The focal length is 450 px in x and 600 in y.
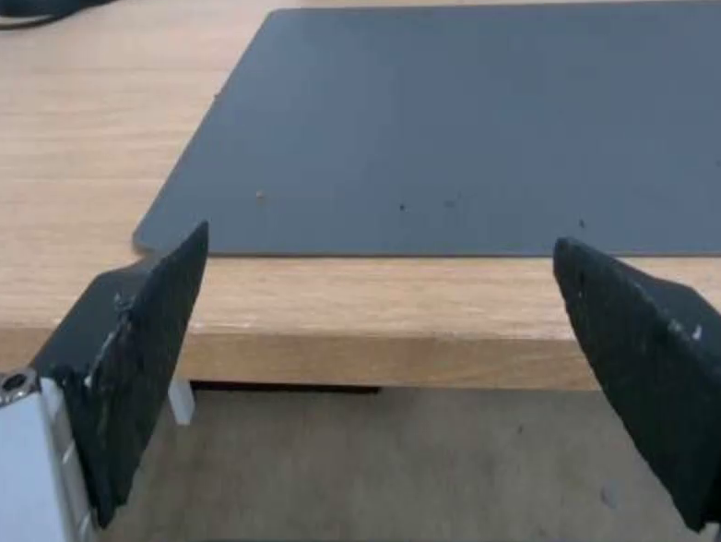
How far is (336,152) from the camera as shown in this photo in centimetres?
27.8

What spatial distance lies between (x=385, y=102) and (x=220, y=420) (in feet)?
3.080

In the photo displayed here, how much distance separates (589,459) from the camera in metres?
1.031

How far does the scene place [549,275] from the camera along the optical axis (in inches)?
8.00

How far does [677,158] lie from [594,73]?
120mm

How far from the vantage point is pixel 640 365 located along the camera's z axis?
0.094 metres

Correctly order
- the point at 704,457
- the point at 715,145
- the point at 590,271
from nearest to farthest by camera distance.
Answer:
the point at 704,457 → the point at 590,271 → the point at 715,145

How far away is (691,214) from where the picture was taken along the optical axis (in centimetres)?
23.0

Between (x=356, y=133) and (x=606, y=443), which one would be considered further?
(x=606, y=443)

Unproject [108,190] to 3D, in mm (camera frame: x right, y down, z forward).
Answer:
(-150, -36, 258)

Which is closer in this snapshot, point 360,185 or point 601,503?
point 360,185

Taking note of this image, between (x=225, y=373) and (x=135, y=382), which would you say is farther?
(x=225, y=373)

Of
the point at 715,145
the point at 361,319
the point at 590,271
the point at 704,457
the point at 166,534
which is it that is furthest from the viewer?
the point at 166,534

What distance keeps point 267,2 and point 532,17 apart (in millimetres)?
327

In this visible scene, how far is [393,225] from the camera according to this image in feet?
0.743

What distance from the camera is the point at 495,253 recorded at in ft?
0.696

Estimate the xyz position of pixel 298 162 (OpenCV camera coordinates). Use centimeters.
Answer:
(-3.8, -4.9, 26.9)

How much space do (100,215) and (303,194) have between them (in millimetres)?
112

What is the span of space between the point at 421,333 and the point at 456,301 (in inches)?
0.85

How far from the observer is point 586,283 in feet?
0.364

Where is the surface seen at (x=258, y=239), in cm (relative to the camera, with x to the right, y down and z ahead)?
(-5.1, -1.2, 22.0)

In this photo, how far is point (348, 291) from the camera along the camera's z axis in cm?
19.9

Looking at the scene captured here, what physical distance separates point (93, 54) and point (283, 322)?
0.390 meters
